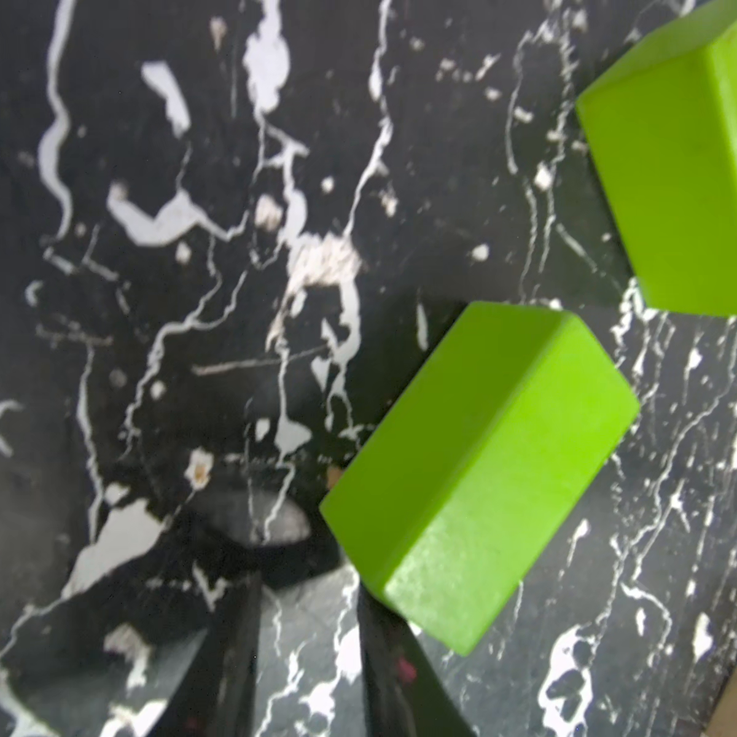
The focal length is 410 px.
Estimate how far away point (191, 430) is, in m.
0.086
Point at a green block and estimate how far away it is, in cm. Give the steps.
Pixel: (413, 526)
Endpoints: (380, 599), (582, 323)
Size in the image = sqrt((582 - 380)^2 + (599 - 323)^2) = 342 px
Real size ≈ 5.9 cm
Depth = focal length * real size / size in the image = 410 * 5.9 / 342 = 7.1 cm
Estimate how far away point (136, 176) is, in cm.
7.5
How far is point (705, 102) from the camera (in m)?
0.078
